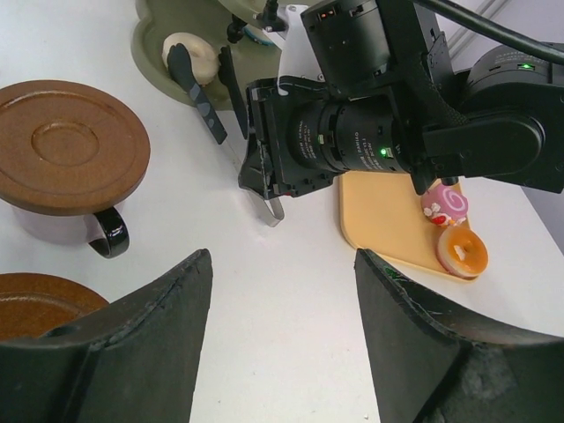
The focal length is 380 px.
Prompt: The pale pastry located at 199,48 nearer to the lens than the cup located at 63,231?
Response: No.

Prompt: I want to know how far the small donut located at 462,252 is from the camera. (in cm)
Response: 48.6 cm.

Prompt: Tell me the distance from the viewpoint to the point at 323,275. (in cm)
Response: 41.5 cm.

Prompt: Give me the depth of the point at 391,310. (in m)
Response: 0.097 m.

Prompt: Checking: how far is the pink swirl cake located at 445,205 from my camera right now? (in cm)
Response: 51.5 cm.

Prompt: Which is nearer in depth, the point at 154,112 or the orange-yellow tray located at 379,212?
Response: The point at 154,112.

